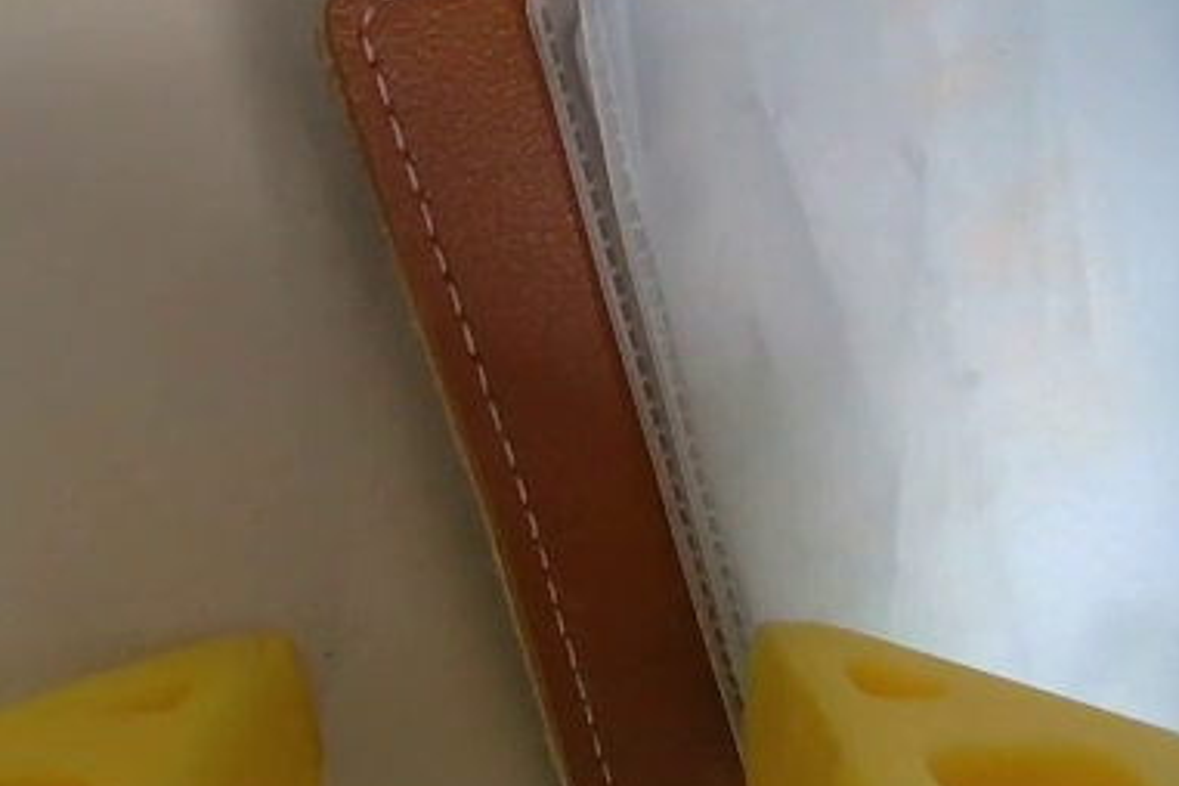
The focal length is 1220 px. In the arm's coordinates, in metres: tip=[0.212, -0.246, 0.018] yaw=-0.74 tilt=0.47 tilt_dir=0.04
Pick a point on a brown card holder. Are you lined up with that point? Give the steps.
Brown card holder: at (434, 54)
Spot straight below the gripper: (513, 683)
Error right in the image ≈ -0.006 m
Error up in the image ≈ 0.048 m
Image right, in the arm's axes = (cos(yaw), sin(yaw)) = (cos(-0.74), sin(-0.74)) = (0.738, -0.674)
Image up, in the arm's axes = (-sin(yaw), cos(yaw)) = (0.674, 0.738)
Move = error right * image right + error up * image up = -0.006 * (0.738, -0.674) + 0.048 * (0.674, 0.738) = (0.028, 0.039) m
Target = tip + move = (0.212, -0.246) + (0.028, 0.039) = (0.240, -0.207) m
Distance to move = sqrt(0.028^2 + 0.039^2) = 0.048 m
Lined up (within 0.02 m)? 0.048 >= 0.02, so no
